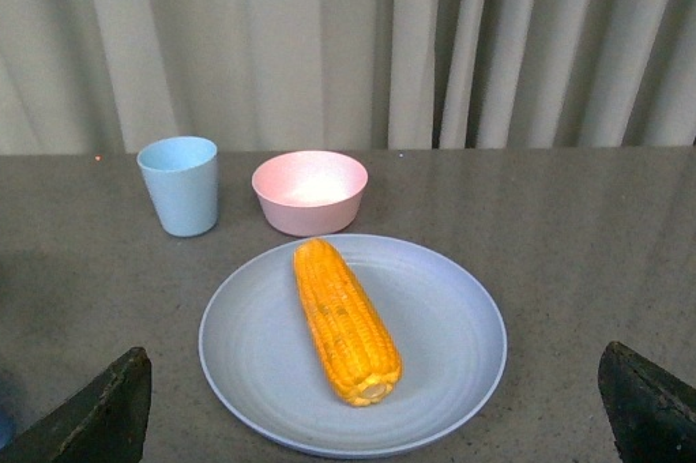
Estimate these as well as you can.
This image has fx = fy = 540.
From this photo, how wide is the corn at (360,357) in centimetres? From the image, the width of the corn at (360,357) is estimated at 4.7 cm.
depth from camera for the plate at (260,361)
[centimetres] From the lens, the plate at (260,361) is about 40.0 cm away.
